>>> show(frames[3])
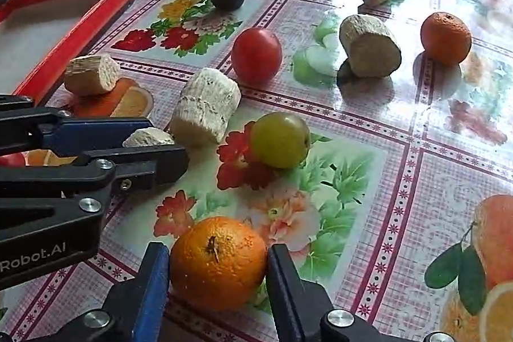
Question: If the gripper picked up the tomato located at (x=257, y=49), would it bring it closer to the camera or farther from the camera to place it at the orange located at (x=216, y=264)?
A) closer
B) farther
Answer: A

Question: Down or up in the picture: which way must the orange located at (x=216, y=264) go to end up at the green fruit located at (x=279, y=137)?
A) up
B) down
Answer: A

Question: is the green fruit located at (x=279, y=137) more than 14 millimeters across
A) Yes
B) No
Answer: A

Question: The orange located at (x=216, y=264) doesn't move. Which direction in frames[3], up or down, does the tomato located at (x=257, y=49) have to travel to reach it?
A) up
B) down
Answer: B

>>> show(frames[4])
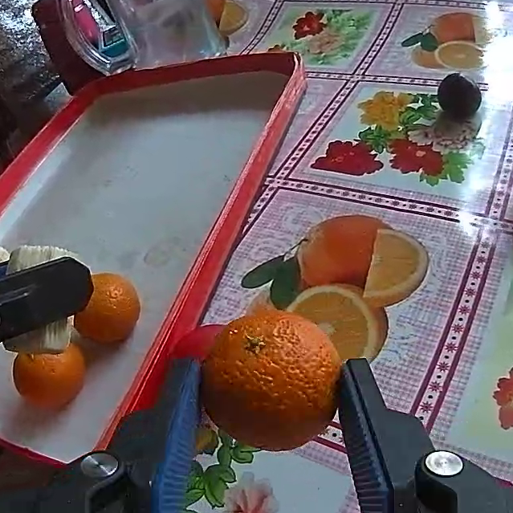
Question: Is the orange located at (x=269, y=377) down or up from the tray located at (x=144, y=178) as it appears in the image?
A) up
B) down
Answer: B

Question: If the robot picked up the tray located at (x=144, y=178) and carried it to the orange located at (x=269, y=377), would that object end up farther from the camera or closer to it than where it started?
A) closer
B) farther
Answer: A

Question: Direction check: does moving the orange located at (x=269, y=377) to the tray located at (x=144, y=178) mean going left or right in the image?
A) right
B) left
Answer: B

